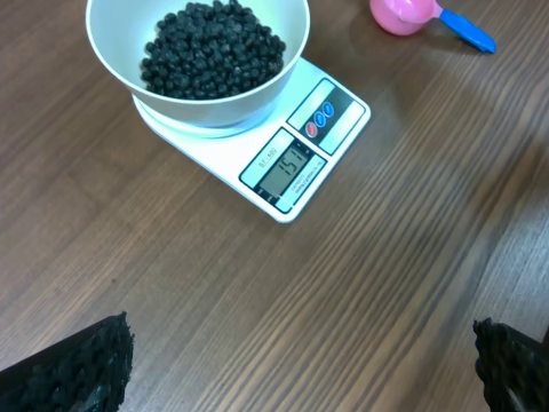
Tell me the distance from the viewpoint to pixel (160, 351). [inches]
About 12.1 inches from the camera.
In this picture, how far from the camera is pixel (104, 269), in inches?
Approximately 12.9 inches.
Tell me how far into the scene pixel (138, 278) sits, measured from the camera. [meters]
The camera is 0.327 meters from pixel (138, 278).
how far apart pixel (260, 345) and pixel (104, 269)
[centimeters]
About 14.6 centimeters.
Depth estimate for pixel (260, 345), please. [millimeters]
I'd say 311 millimeters.
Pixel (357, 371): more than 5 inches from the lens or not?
Yes.
